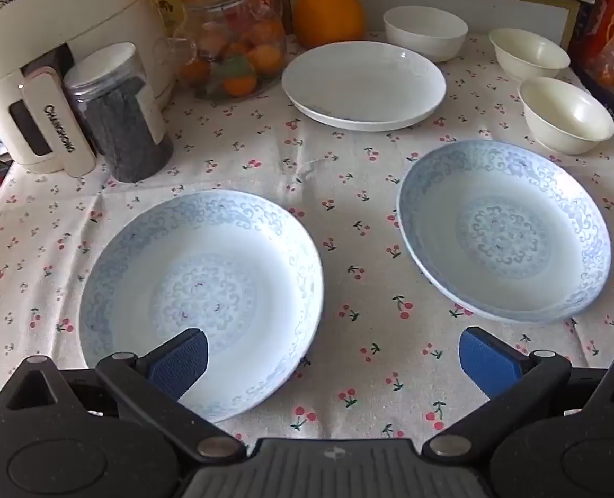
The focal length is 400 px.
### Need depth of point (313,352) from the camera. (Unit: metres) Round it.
Approximately 0.24 metres

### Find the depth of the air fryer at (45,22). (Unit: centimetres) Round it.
Approximately 25 centimetres

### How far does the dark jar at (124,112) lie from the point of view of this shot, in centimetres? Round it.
Approximately 30 centimetres

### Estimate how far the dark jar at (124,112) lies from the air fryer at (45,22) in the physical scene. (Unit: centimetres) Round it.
Approximately 12 centimetres

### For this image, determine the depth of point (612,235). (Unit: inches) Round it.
Approximately 11 inches

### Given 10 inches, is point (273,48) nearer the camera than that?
No

